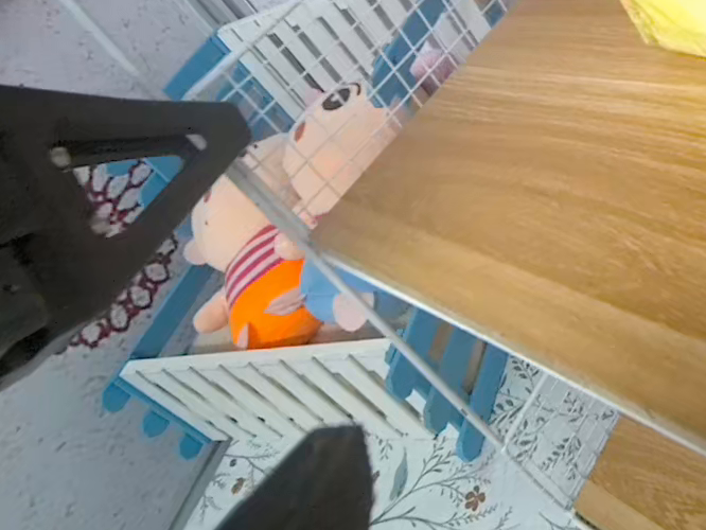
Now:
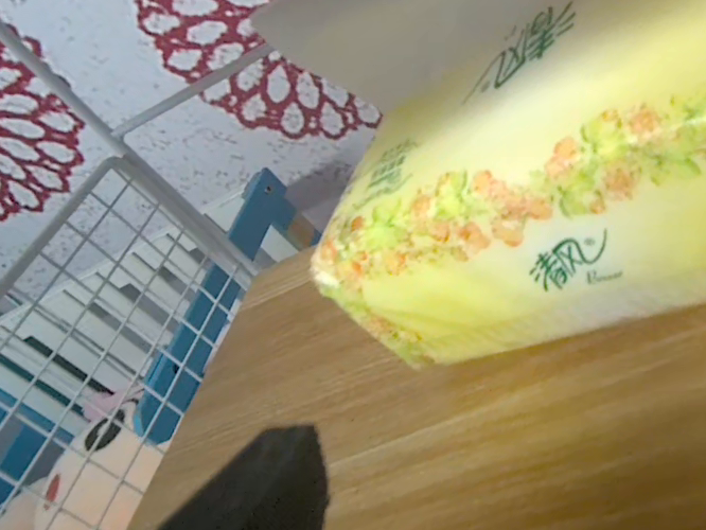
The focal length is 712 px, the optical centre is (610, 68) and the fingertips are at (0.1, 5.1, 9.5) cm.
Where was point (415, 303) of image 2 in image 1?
out of view
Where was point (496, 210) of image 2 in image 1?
out of view
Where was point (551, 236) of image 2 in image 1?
out of view
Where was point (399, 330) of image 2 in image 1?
[640, 10]
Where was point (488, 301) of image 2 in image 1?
[700, 15]
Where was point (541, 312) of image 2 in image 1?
out of view
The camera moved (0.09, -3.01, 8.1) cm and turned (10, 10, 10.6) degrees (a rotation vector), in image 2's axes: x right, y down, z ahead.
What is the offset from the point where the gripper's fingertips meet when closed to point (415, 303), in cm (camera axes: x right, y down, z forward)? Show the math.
In image 1: out of view, so can't triangulate
Estimated depth ≈ 17.6 cm
Right of the camera ≈ -4.8 cm
Down from the camera ≈ 5.4 cm
From the fingertips = (right, down, depth) − fingertips = (-4.8, 5.4, 17.6) − (0.1, 5.1, 9.5) = (-4.9, 0.3, 8.1) cm
Is that point where the fingertips would close? no
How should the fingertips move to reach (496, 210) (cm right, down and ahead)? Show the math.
In image 1: out of view, so can't triangulate
Estimated depth ≈ 15.7 cm
Right of the camera ≈ -2.5 cm
Down from the camera ≈ 2.9 cm
From the fingertips = (right, down, depth) − fingertips = (-2.5, 2.9, 15.7) − (0.1, 5.1, 9.5) = (-2.6, -2.2, 6.2) cm
Is that point where the fingertips would close? no
